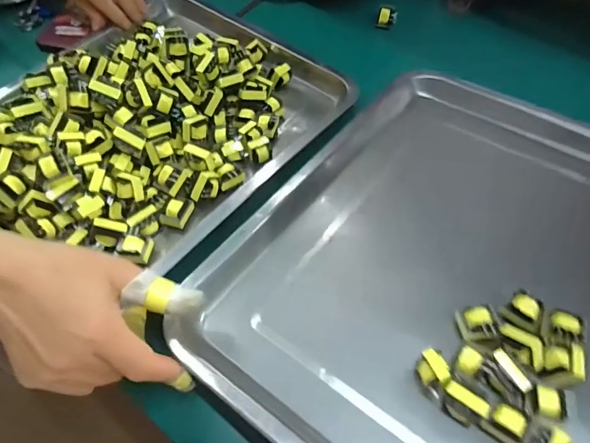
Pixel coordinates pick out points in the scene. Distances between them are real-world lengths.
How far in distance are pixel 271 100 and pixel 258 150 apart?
7.5cm

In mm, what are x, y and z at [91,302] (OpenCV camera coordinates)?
(-110, 44, 220)

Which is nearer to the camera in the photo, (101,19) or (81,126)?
(81,126)

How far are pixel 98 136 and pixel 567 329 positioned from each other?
14.81 inches

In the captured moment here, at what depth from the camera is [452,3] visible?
1.767ft

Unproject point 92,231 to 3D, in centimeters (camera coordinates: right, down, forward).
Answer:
(-15.7, 0.8, 31.8)

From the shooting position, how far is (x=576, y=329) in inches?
10.04

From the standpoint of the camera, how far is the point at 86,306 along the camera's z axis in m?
0.220

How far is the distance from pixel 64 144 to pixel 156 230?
0.319 feet

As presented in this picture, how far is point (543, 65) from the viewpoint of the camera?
21.58 inches

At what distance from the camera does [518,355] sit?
252 millimetres

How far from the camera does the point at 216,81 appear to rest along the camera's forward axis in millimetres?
405

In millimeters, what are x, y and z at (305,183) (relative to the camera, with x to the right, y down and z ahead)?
(9, -33, 352)

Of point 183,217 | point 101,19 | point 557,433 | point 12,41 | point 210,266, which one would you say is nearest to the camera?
point 557,433

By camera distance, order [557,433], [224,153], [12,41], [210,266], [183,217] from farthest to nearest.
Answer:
[12,41], [224,153], [183,217], [210,266], [557,433]

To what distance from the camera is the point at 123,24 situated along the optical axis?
480 mm

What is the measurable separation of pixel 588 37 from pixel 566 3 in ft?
0.196

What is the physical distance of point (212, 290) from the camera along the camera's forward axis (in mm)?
300

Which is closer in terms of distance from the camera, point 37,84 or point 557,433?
point 557,433

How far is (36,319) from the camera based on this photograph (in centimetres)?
22.0

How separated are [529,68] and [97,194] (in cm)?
56.5

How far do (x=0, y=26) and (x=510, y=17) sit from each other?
0.702 m

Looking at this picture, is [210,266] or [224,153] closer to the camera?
[210,266]
